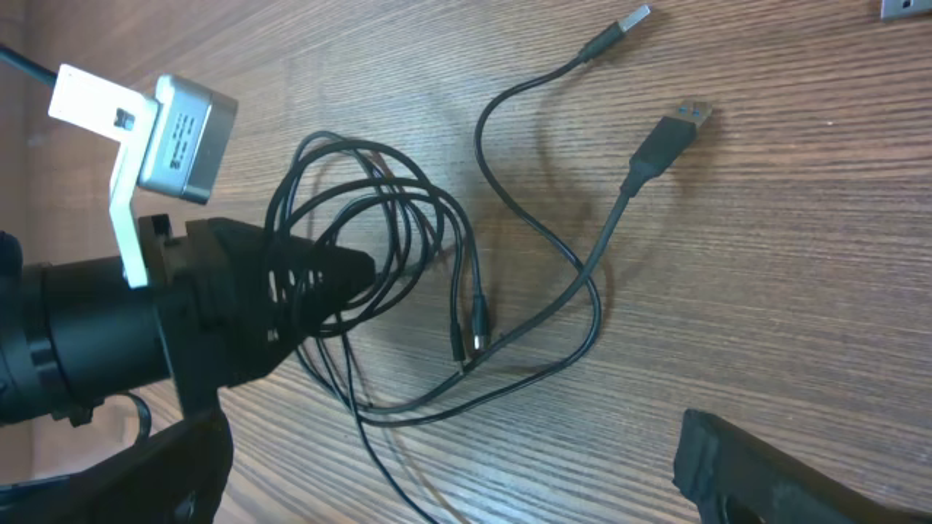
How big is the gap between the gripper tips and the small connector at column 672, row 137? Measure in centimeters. 14.9
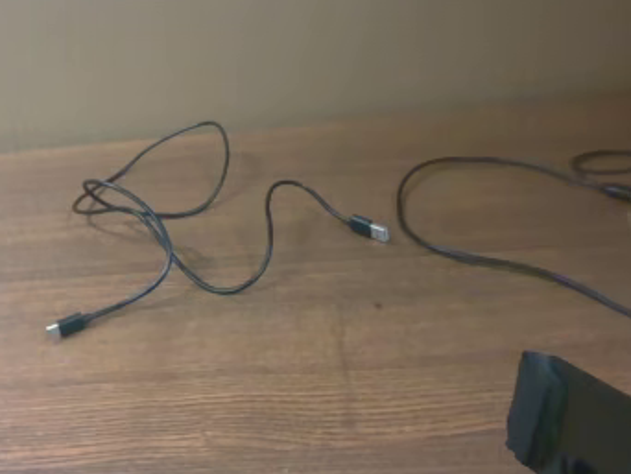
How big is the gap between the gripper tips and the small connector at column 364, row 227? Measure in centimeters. 35.0
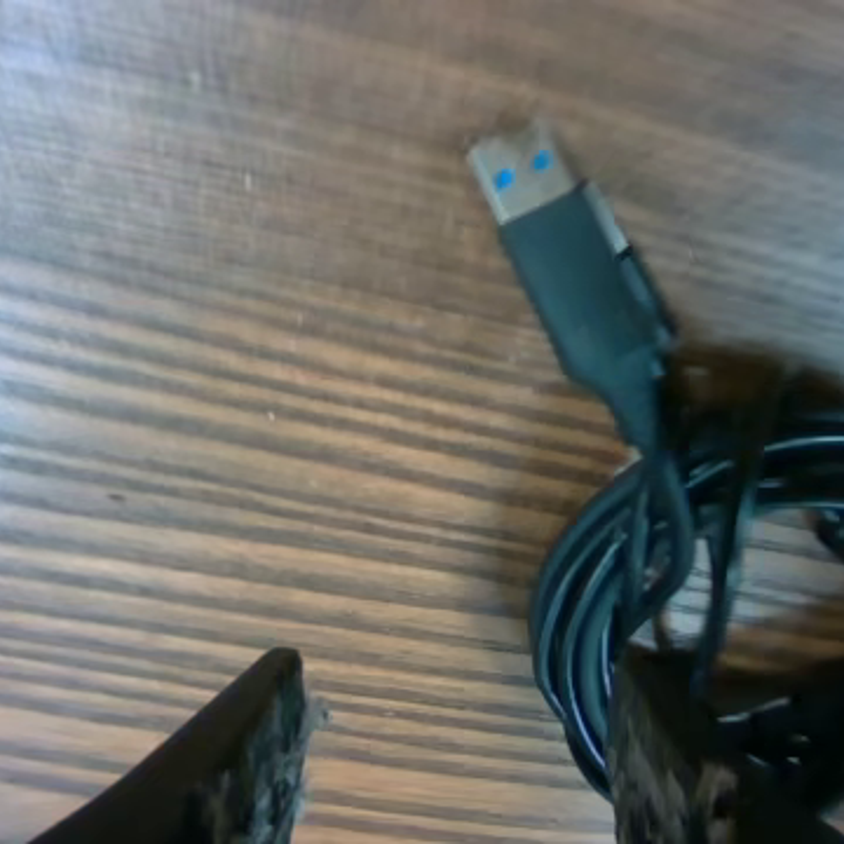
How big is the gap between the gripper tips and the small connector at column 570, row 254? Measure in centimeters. 6.7
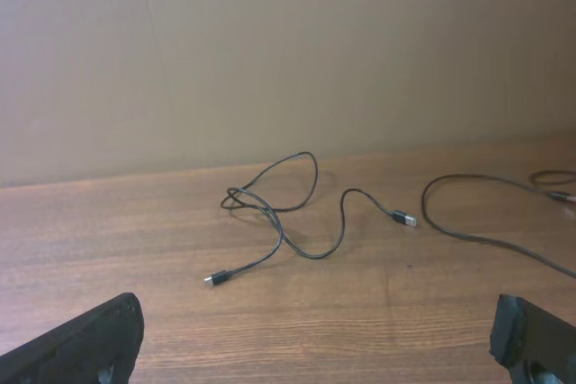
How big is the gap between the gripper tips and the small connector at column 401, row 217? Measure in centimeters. 35.0
